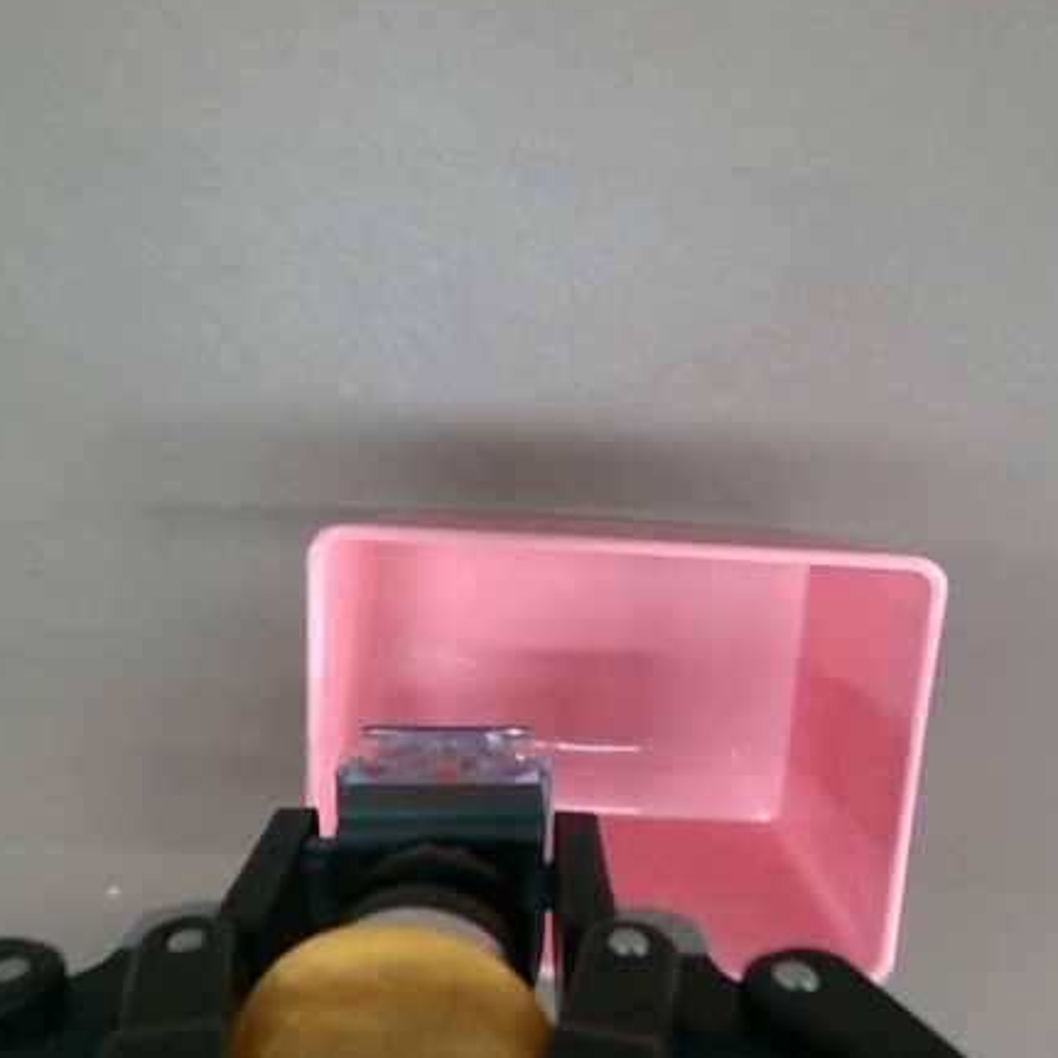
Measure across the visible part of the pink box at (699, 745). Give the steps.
Real size ≈ 14.9 cm
Endpoints: (310, 690), (917, 776)
Apparent size = √((917 − 310)² + (776 − 690)²) = 613 px
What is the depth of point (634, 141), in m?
0.267
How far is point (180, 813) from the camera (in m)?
0.299
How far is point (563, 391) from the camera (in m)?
0.279
